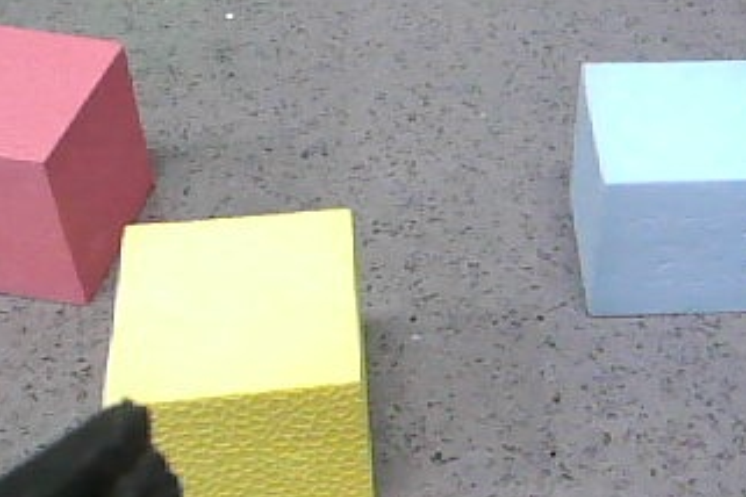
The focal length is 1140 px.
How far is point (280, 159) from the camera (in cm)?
42.2
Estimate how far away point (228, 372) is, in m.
0.273
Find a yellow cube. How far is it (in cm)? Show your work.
Position in the image: (235, 337)
Endpoints: (104, 386), (364, 366)
Size in the image = √((364 - 104)² + (386 - 366)²) = 261 px
True size ≈ 6.0 cm
Distance = focal length · true size / size in the image = 1140 · 6.0 / 261 = 26.2 cm
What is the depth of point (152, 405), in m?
0.267
